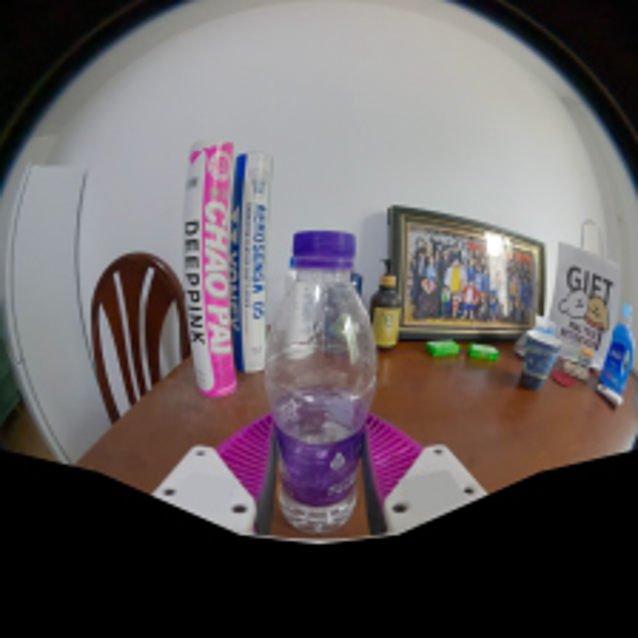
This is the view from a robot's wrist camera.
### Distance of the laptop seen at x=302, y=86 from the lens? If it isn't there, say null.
null

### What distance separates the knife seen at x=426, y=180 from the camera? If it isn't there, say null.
null

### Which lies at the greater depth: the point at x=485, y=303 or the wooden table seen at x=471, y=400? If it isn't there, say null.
the point at x=485, y=303

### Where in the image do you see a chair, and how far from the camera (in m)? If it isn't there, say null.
x=132, y=320, 0.571 m

